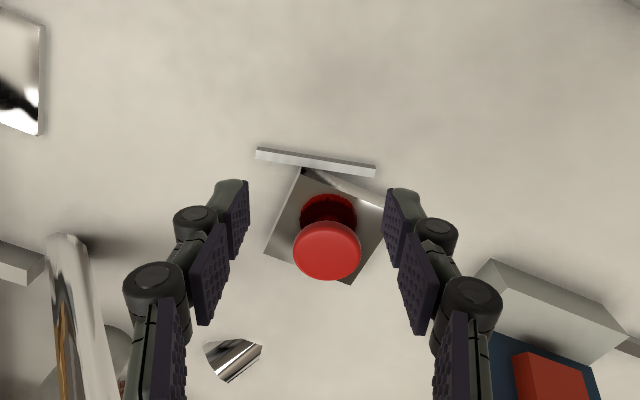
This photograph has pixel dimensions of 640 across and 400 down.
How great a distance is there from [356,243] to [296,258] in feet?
0.166

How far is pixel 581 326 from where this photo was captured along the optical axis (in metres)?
0.320

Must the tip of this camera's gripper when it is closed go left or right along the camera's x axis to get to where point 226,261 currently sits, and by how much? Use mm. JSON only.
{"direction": "left", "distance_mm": 32}

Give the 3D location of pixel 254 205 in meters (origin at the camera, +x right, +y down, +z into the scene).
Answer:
(-0.060, 0.005, 0.317)

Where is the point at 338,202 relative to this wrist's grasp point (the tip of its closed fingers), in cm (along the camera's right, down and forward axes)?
(1.7, -0.8, 14.6)

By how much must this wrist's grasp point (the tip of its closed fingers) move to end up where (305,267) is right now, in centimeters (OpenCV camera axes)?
(-1.0, 4.6, 14.4)

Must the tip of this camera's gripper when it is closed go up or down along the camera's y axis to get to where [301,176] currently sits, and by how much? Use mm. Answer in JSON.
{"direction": "up", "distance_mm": 29}

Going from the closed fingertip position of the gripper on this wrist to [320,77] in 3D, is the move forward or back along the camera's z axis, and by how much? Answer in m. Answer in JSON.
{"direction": "forward", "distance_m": 0.118}

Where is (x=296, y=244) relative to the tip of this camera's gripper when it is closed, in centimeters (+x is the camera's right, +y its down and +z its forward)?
(-1.7, 2.5, 13.4)

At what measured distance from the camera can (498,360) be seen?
31.0 centimetres

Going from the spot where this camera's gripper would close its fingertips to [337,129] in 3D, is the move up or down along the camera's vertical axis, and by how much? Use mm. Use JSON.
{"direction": "up", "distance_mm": 67}

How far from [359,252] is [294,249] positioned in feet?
0.171

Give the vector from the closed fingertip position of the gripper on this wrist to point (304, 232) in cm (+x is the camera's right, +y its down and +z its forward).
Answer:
(-1.1, 1.5, 13.0)

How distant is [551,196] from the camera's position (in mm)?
298

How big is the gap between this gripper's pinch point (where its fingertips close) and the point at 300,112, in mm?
154

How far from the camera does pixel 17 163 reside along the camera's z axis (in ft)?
1.006

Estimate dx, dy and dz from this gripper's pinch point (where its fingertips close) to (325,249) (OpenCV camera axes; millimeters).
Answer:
(6, 29, 134)

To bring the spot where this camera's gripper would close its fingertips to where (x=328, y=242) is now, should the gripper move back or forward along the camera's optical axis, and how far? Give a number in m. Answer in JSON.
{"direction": "forward", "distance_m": 0.130}

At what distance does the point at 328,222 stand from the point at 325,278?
52 millimetres

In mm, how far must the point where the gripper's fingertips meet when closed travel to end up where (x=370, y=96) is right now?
157
